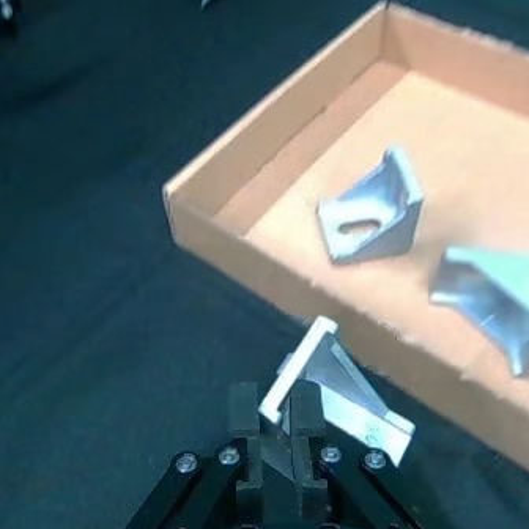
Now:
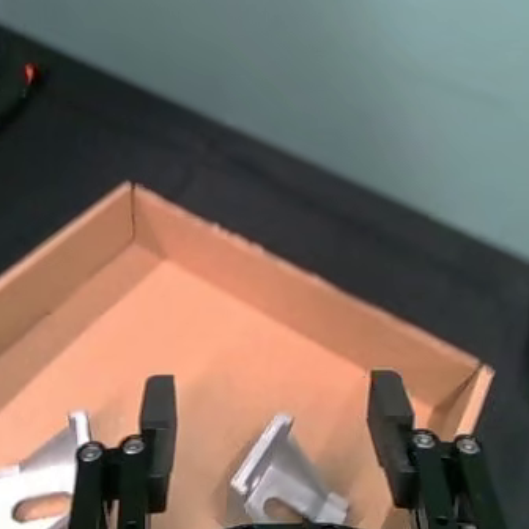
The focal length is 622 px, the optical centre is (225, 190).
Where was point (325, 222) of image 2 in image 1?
out of view
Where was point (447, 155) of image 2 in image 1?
out of view
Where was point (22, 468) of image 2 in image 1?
[340, 200]
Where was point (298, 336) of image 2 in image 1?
out of view
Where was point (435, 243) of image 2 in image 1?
out of view
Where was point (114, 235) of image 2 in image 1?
[368, 49]
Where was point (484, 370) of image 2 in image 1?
out of view
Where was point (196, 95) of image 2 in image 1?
out of view
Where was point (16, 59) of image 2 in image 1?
out of view
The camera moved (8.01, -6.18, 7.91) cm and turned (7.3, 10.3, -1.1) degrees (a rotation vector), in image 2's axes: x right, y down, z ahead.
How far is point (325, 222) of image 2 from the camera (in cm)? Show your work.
Match in image 1: out of view, so can't triangulate
Depth ≈ 38.4 cm
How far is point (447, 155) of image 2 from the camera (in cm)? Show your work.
Match in image 1: out of view, so can't triangulate
Depth ≈ 67.3 cm
